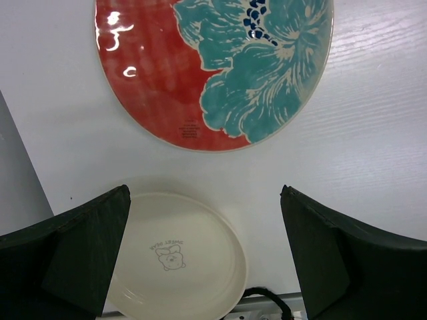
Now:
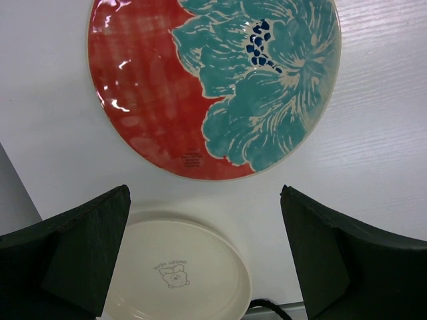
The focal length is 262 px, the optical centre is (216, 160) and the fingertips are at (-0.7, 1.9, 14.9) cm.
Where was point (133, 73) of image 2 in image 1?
[136, 46]
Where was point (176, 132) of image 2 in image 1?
[175, 103]
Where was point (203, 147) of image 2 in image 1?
[200, 119]
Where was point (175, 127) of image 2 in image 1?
[175, 98]
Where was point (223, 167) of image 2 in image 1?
[219, 138]
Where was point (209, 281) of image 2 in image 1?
[206, 264]
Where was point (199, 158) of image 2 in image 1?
[196, 129]
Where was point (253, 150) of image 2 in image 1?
[250, 122]
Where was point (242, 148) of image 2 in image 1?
[239, 120]
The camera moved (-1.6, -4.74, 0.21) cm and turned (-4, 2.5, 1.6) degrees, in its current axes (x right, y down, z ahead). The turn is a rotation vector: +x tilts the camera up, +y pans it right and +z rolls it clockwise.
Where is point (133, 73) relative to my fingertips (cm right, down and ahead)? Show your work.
Same point in image 1: (136, 46)
Lens distortion: small
Without the rotation = (136, 46) rotated by (4, -2.5, -1.6) degrees = (117, 24)
Shift in y = 24 − 73 = -49 px
Pixels from centre = 24 − 160 = -136 px
Depth = (focal length × move down − pixels from centre × move ahead) ÷ shift = (262 × (-4.74) − (-136) × 0.21) ÷ (-49) = (-1241.88 − (-28.56)) ÷ (-49) = -1213.32 ÷ (-49) = 24.8 cm
Right of the camera = (x − centre x) × depth ÷ focal length = (133 − 216) × 24.8 ÷ 262 = -7.9 cm
Down from the camera = (y − centre y) × depth ÷ focal length = (73 − 160) × 24.8 ÷ 262 = -8.2 cm
Offset = (right, down, depth) − fingertips = (-7.9, -8.2, 24.8) − (-0.7, 1.9, 14.9) = (-7.2, -10.1, 9.9) cm
Would the fingertips close on that exact spot? no
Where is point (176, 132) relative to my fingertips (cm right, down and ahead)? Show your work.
Same point in image 1: (175, 103)
Lens distortion: small
Without the rotation = (175, 103) rotated by (4, -2.5, -1.6) degrees = (160, 84)
Shift in y = 84 − 132 = -48 px
Pixels from centre = 84 − 160 = -76 px
Depth = (focal length × move down − pixels from centre × move ahead) ÷ shift = (262 × (-4.74) − (-76) × 0.21) ÷ (-48) = (-1241.88 − (-15.96)) ÷ (-48) = -1225.92 ÷ (-48) = 25.5 cm
Right of the camera = (x − centre x) × depth ÷ focal length = (176 − 216) × 25.5 ÷ 262 = -3.9 cm
Down from the camera = (y − centre y) × depth ÷ focal length = (132 − 160) × 25.5 ÷ 262 = -2.7 cm
Offset = (right, down, depth) − fingertips = (-3.9, -2.7, 25.5) − (-0.7, 1.9, 14.9) = (-3.2, -4.6, 10.6) cm
Would the fingertips close on that exact spot? no
